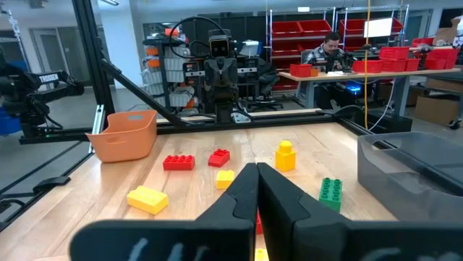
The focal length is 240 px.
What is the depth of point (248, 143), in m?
0.62
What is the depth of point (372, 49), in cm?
274.7
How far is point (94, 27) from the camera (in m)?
0.63
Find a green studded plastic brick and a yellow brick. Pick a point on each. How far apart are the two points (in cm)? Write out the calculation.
Green studded plastic brick: pixel (330, 198), depth ≈ 36.0 cm
Yellow brick: pixel (147, 199), depth ≈ 38.1 cm
Gap across the image ≈ 28.9 cm
Depth gap = 38.1 - 36.0 = 2.1 cm
Straight-line distance = √(gap across the image² + depth gap²) = √(28.9² + 2.1²) = 29.0 cm
